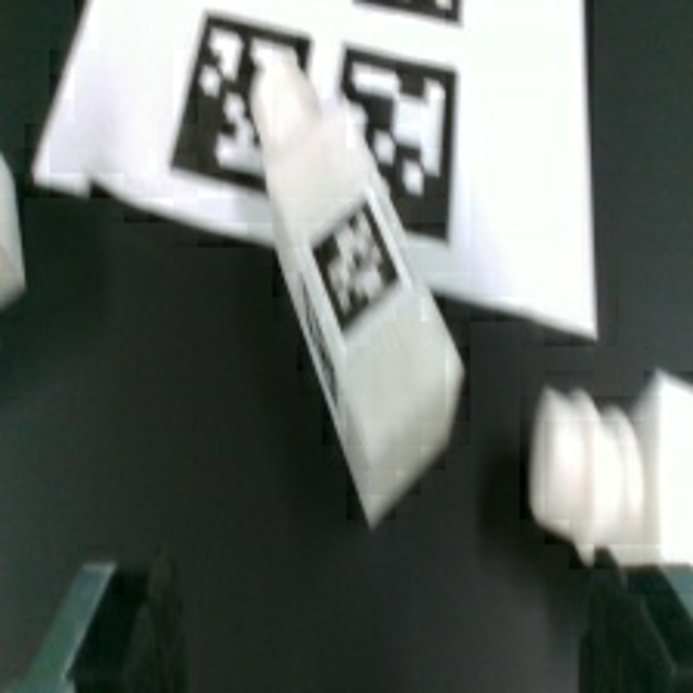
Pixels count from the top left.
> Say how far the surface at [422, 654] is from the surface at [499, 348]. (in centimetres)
6.3 centimetres
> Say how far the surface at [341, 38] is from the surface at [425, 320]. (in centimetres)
10.0 centimetres
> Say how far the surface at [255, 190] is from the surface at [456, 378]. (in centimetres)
9.1 centimetres
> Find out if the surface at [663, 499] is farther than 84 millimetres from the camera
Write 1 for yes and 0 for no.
1
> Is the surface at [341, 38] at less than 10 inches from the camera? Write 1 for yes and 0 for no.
1
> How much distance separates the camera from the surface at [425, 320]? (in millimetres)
135 millimetres
